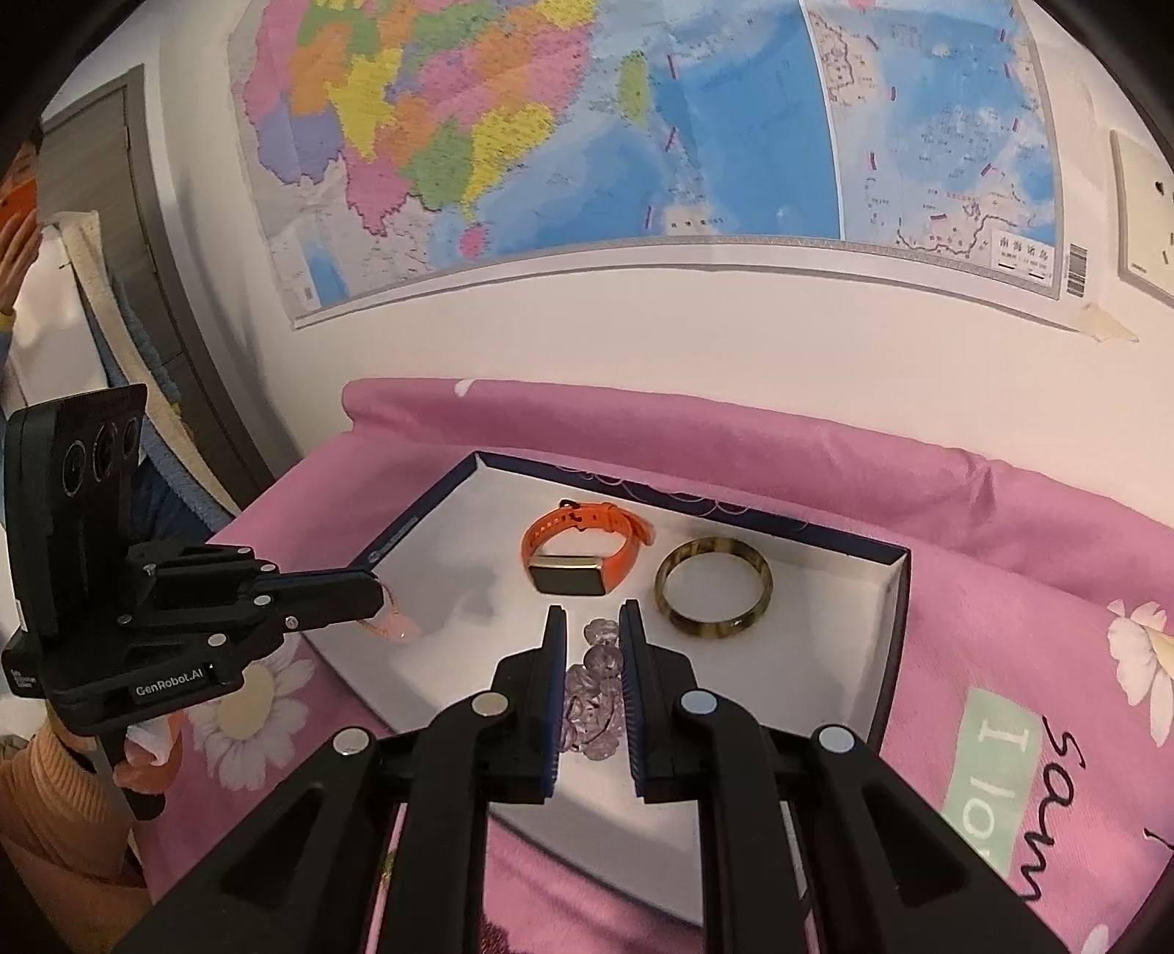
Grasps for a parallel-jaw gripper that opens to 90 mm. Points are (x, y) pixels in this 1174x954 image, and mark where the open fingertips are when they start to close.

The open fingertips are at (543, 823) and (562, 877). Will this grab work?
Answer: No

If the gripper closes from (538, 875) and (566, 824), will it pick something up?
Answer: Yes

